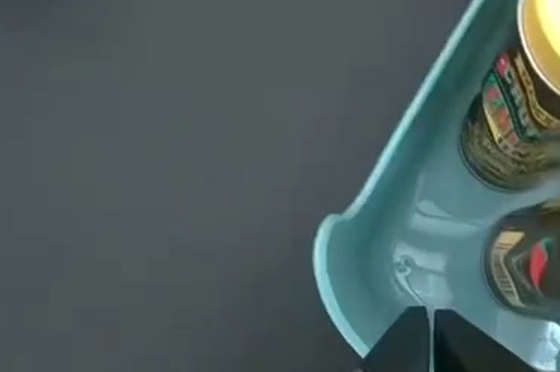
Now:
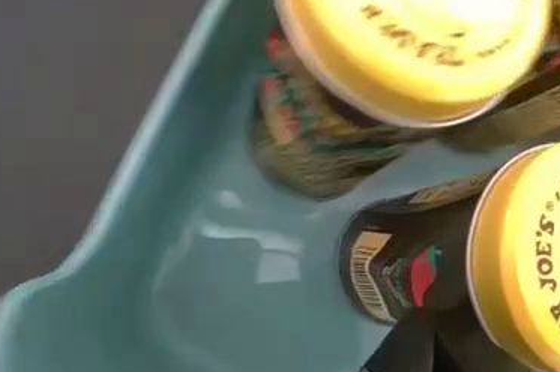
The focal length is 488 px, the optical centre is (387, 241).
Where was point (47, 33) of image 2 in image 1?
[328, 68]
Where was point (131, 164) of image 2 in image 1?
[393, 151]
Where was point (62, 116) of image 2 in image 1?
[332, 125]
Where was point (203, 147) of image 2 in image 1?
[427, 149]
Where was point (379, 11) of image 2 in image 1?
out of view
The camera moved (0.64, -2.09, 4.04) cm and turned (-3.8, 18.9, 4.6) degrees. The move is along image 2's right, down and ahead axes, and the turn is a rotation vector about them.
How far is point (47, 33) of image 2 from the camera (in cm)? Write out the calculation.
Match in image 1: (328, 68)
Lens distortion: small
With the camera's turn undone = (328, 68) rotated by (3.8, -18.9, -4.6) degrees = (129, 22)
Parallax in x = 129 - 47 = 82 px
Pixels from centre = 129 - 387 = -258 px
Depth = (focal length · move right - pixels from centre · move ahead) / parallax = (488 · 0.64 - (-258) · 4.04) / 82 = (312.32 - (-1042.32)) / 82 = 1354.64 / 82 = 16.5 cm
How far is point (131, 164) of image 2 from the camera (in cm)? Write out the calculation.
Match in image 1: (393, 151)
Lens distortion: small
With the camera's turn undone = (393, 151) rotated by (3.8, -18.9, -4.6) degrees = (216, 117)
Parallax in x = 216 - 131 = 85 px
Pixels from centre = 216 - 387 = -171 px
Depth = (focal length · move right - pixels from centre · move ahead) / parallax = (488 · 0.64 - (-171) · 4.04) / 85 = (312.32 - (-690.84)) / 85 = 1003.16 / 85 = 11.8 cm
